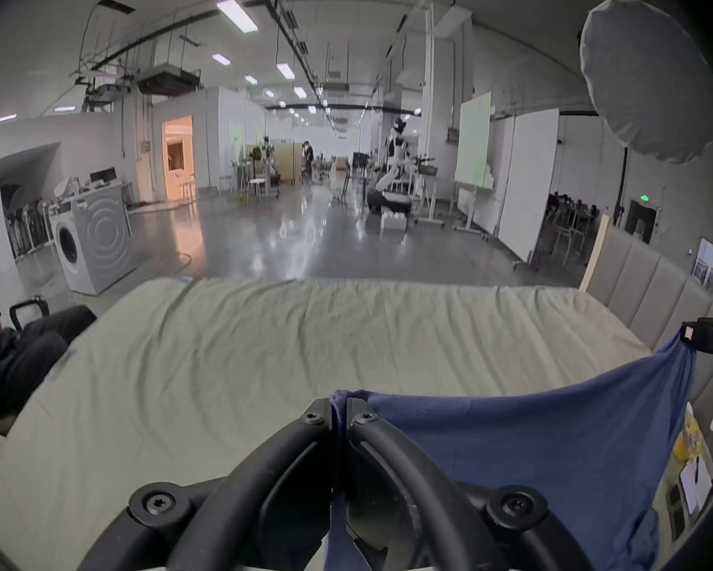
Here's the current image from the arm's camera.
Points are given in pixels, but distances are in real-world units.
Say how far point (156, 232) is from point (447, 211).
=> About 5.12 meters.
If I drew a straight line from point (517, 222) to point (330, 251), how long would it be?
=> About 2.28 meters.
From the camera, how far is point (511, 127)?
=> About 2.52 meters.
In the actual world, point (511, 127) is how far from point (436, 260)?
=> About 2.25 meters.
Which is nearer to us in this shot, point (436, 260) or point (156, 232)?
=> Point (436, 260).
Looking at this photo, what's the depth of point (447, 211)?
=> About 4.53 meters.
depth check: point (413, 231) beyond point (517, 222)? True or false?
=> True.
